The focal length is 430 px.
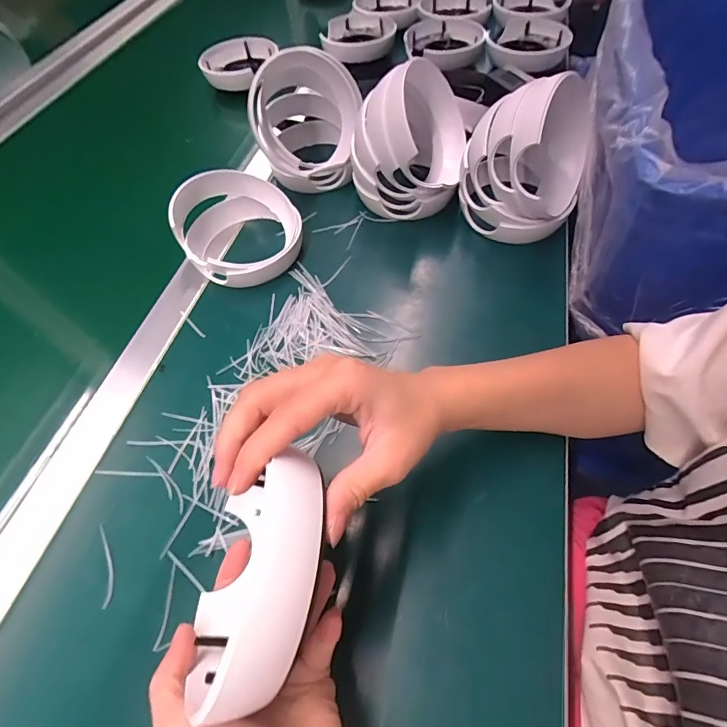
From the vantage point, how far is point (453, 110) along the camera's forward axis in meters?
0.453

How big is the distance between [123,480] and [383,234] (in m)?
0.330

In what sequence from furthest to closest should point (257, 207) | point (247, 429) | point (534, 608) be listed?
point (257, 207) > point (534, 608) > point (247, 429)

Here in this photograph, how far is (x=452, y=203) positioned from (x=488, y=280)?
0.103 m

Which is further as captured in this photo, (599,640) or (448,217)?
(448,217)

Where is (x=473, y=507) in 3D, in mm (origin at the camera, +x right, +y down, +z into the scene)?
(78, 101, 300)

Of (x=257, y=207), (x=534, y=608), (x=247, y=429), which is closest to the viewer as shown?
(x=247, y=429)

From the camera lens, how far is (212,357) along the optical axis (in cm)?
38.6

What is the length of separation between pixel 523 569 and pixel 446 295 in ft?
0.782

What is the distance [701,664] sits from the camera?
0.229 metres

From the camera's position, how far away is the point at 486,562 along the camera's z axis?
0.288m

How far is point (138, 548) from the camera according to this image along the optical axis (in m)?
0.303

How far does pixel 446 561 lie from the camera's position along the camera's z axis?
0.942 ft

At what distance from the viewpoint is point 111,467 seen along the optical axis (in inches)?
13.42

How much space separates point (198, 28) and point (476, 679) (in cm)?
158.8

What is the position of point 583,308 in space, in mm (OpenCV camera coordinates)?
(225, -56, 429)

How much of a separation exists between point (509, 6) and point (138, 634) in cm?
97.2

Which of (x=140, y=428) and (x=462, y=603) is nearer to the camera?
(x=462, y=603)

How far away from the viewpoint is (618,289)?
385 millimetres

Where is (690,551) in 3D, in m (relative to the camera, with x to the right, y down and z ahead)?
(0.221, 0.127, 0.284)

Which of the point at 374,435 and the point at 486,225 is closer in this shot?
the point at 374,435

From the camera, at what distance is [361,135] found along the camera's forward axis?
1.363 ft

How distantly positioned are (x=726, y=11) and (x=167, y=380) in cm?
82.4
